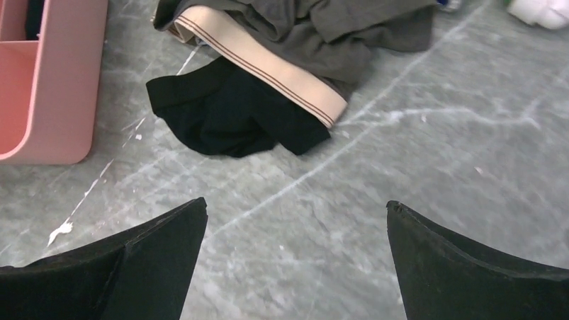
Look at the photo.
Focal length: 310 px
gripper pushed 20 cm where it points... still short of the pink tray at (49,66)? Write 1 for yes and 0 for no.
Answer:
0
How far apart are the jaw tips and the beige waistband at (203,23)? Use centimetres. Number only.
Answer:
22.7
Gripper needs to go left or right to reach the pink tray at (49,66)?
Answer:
left
